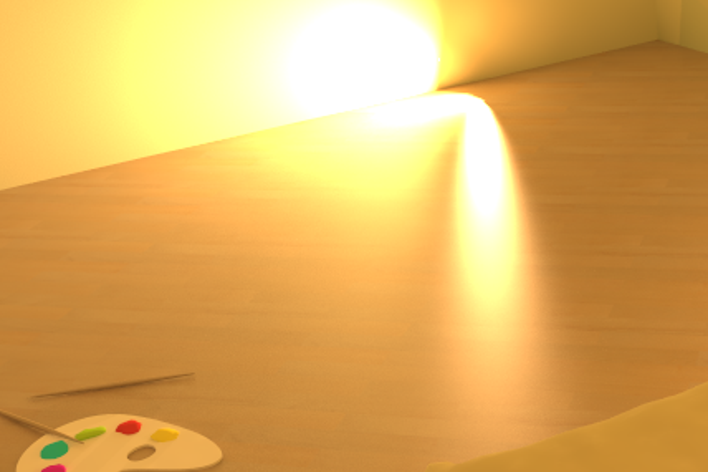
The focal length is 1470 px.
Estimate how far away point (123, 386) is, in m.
2.870
